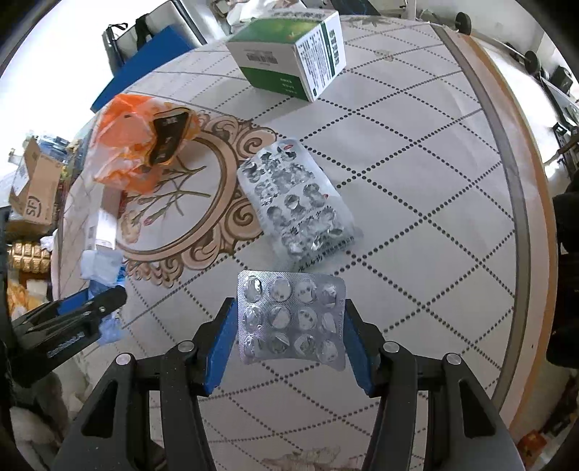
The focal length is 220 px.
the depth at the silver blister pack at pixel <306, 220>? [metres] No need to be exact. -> 0.17
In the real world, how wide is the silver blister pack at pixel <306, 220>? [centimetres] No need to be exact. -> 6
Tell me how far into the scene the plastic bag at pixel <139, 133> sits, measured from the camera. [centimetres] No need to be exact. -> 16
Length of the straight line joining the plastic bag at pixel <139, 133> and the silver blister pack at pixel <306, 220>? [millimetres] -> 181
